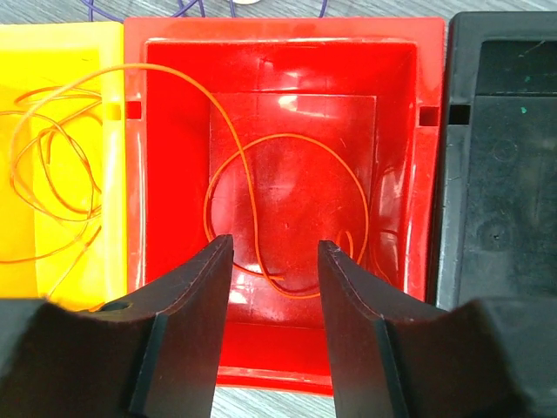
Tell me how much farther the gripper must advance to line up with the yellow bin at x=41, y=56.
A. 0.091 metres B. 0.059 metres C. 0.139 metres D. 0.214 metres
B
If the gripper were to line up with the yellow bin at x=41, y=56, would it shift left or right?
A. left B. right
A
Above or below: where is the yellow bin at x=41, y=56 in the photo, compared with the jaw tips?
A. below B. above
B
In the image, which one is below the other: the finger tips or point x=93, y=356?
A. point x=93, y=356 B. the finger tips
A
